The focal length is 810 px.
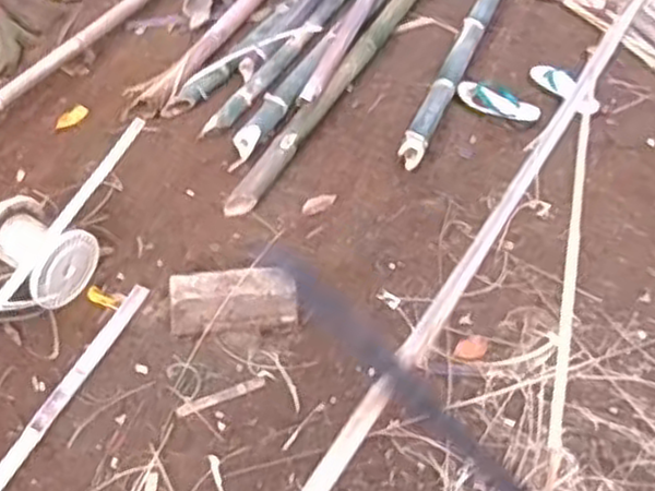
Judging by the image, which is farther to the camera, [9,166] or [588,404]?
[9,166]

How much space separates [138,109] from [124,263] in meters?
0.531

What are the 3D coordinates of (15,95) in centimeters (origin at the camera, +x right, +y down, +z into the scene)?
(-87.9, -42.4, 224.8)

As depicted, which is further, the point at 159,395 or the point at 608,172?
the point at 608,172

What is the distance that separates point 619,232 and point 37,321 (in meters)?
1.479

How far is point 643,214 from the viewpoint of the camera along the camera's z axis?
2225 millimetres

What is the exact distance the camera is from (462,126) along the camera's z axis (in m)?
2.333

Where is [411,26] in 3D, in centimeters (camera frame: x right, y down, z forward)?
(26.7, -70.1, 261.0)

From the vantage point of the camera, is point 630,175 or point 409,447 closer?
point 409,447

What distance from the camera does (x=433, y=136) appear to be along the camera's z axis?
7.551 ft

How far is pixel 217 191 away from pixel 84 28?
79.2 centimetres

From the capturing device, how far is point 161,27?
2.493 m

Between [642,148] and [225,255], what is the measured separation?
125.1cm

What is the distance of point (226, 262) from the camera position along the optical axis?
1.973 metres

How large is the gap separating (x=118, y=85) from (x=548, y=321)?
1.341m

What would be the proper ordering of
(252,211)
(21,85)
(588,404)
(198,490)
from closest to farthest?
1. (198,490)
2. (588,404)
3. (252,211)
4. (21,85)

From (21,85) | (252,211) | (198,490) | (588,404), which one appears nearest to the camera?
(198,490)

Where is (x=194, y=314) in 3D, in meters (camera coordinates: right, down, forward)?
(-0.291, 0.152, 1.766)

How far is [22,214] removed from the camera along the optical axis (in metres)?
1.811

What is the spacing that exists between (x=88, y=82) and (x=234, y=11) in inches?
20.89

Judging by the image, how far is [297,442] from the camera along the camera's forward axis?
1.676 m

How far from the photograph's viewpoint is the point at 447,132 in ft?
7.573

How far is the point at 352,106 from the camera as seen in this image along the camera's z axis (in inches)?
92.69
